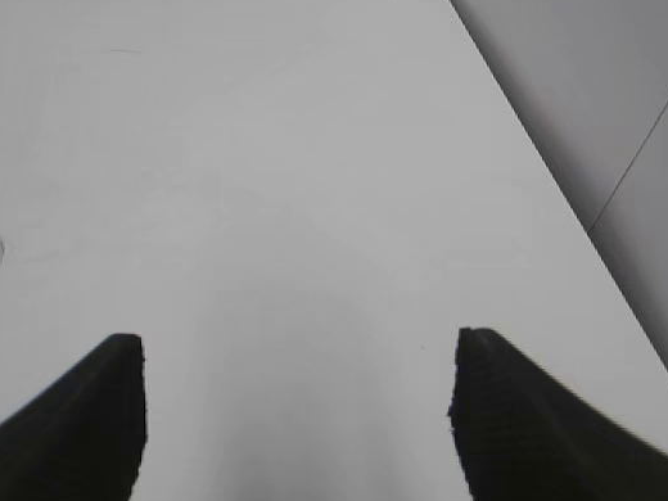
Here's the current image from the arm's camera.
how far away is pixel (653,118) from the camera in this shot
(in millimetres) Digits only.
Answer: 410
As seen in the photo, which lies farther from the camera: pixel (452,364) or pixel (351,123)?
Answer: pixel (351,123)
Pixel (455,216) closer than 600 mm to the lens? (yes/no)
Answer: yes
What's the z-distance of pixel (231,211) from the camera? (in millimetres) Digits only.
Answer: 451
As seen in the photo, which lies farther from the camera: pixel (71,186) or pixel (32,314)?
Answer: pixel (71,186)
Quick check: how far is pixel (71,186) from pixel (351,123)? (in millimetres) Digits only.
Answer: 223
